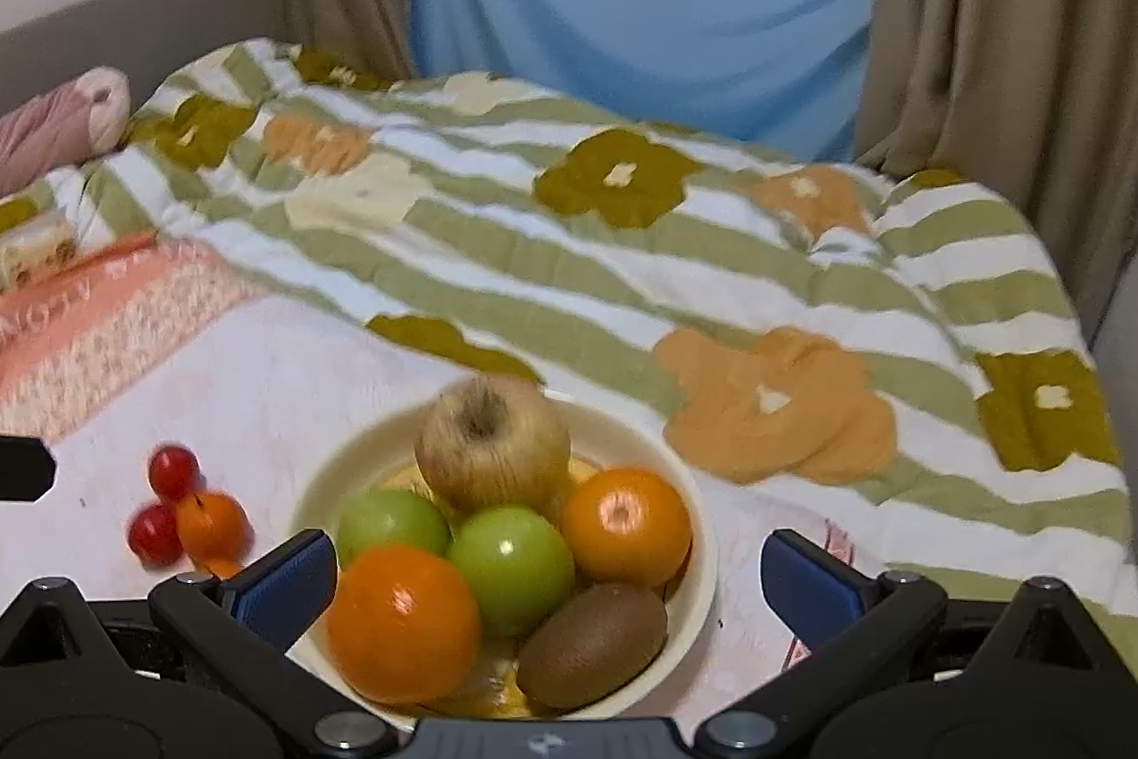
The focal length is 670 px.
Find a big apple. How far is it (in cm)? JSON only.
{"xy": [494, 446], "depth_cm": 29.4}
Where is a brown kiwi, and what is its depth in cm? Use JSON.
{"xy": [592, 647], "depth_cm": 23.8}
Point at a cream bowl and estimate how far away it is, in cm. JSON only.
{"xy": [704, 558], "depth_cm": 27.9}
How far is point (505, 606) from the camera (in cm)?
25.3
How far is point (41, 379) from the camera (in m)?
0.42
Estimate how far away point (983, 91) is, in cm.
85.7
